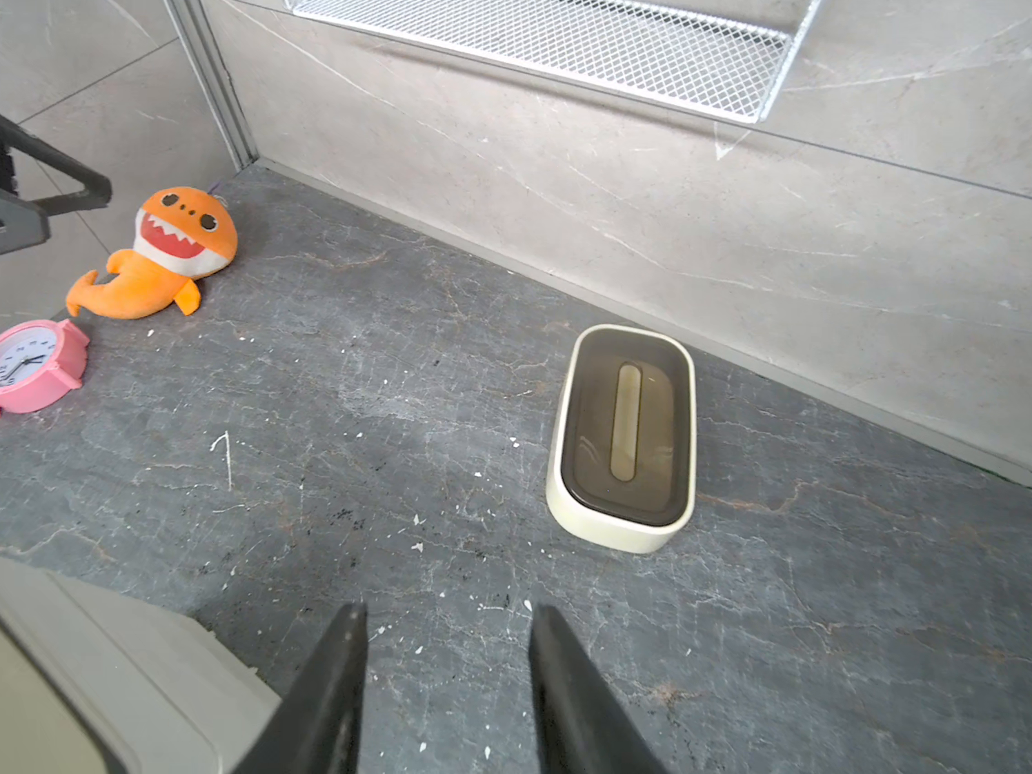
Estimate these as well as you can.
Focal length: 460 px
Q: If objects were handed over in order from the top of the image to the bottom, which of the brown lid or the orange shark plush would be handed over last?
A: the brown lid
Q: If someone who confuses left with right were asked to point at the object on the left here, which would they point at, the brown lid or the orange shark plush?
A: the brown lid
Q: If the arms must not cross, with one working from the image's left and the other from its right, which object goes to the right arm, the orange shark plush or the brown lid?
A: the brown lid
